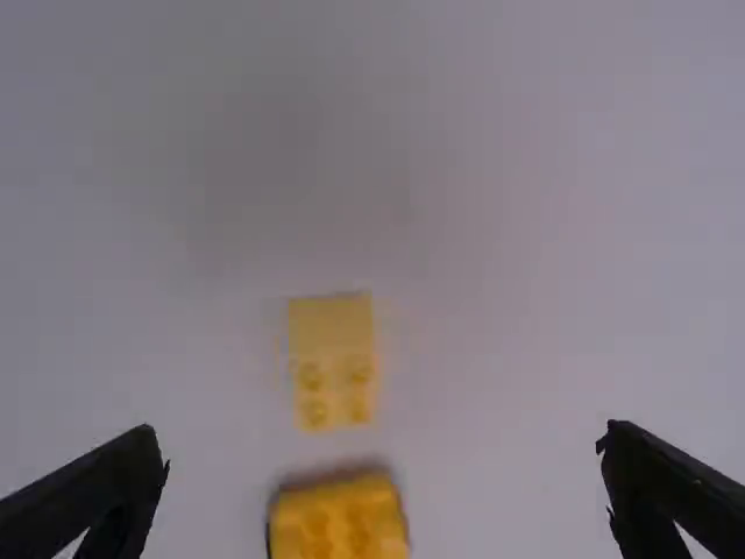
> What's the physical length of the yellow block, in centimeters? Tell me briefly.
around 5.1 cm
> Tell me if the yellow block is wider than 1.4 cm.
yes
> How far is the yellow block from where the picture was taken, in centimeters? Tell me briefly.
About 16.7 cm.
